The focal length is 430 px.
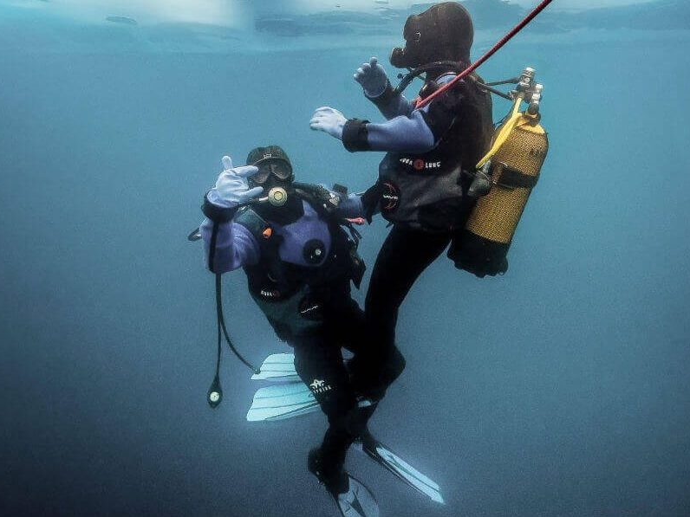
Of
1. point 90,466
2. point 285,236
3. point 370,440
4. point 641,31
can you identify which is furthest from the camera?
point 641,31

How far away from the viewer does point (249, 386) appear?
13038 mm

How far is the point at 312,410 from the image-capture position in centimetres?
438

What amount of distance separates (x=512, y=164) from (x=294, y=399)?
3059 mm

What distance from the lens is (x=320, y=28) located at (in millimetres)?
17408

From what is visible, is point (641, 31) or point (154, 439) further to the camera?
point (641, 31)

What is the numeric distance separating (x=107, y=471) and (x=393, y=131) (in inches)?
471

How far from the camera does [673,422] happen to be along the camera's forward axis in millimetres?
14281

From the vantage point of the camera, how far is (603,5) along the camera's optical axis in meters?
14.3

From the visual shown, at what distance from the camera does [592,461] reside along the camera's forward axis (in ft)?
39.2

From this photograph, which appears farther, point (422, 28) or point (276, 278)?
point (276, 278)

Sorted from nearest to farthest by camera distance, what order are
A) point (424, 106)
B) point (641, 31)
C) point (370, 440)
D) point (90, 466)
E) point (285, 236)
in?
point (424, 106) → point (285, 236) → point (370, 440) → point (90, 466) → point (641, 31)

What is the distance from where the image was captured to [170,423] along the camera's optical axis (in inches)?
465

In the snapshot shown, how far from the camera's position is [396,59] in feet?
9.50

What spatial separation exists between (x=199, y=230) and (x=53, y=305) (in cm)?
2057

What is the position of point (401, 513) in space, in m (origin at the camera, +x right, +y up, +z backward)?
(1.29, -5.90, -10.08)

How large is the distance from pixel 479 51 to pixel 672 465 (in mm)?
16935

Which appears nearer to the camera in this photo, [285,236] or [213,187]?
[213,187]

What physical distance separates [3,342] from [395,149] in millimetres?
19387

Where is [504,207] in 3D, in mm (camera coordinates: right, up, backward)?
(1004, 324, -2806)

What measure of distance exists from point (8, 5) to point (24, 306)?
12361 millimetres

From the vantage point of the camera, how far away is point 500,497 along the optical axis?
1081 cm

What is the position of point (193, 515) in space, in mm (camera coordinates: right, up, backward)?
(-3508, -5949, -9690)
